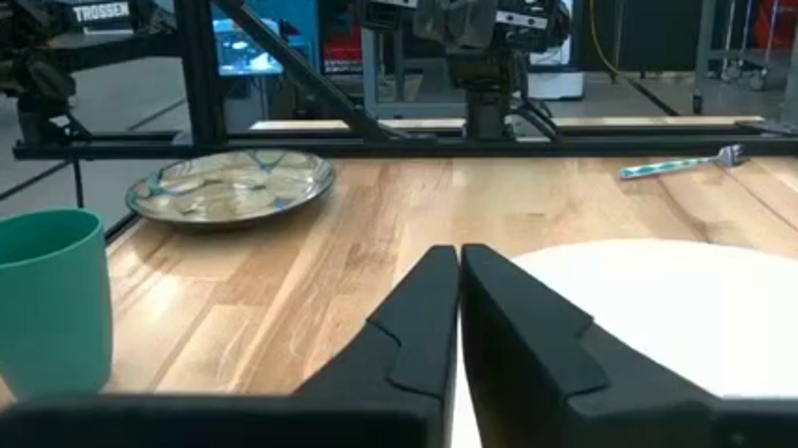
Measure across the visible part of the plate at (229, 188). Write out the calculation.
Real size ≈ 21.5 cm
Edges: (128, 205), (334, 171)
Size in pixels = √((334 - 128)² + (205 - 171)²) = 209 px
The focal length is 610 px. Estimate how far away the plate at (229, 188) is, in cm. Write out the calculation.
Distance from the camera = focal length · real size / size in pixels = 610 · 21.5 / 209 = 62.8 cm
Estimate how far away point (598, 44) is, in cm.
461.8
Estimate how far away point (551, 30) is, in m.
0.578
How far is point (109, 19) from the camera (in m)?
0.779
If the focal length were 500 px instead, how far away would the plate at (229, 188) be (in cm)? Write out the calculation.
Distance from the camera = focal length · real size / size in pixels = 500 · 21.5 / 209 = 51.4 cm
